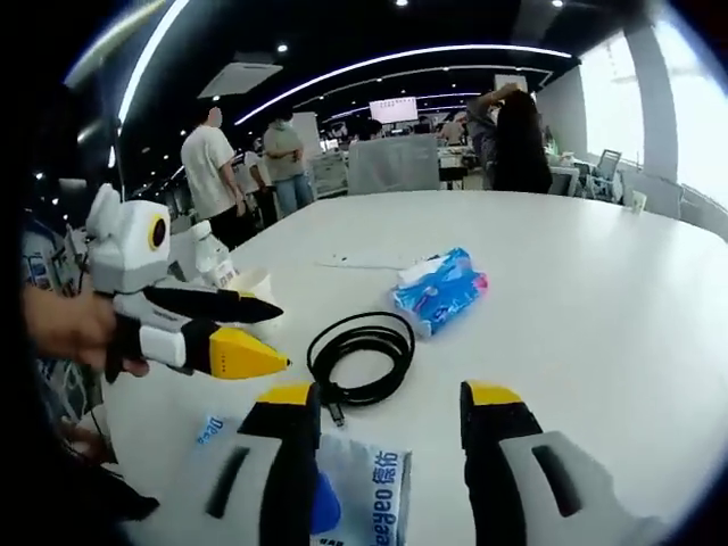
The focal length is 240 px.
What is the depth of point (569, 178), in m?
0.80
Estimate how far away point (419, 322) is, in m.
0.27
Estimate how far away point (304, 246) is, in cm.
61.5
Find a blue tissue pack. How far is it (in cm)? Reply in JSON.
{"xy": [441, 289], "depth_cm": 30.0}
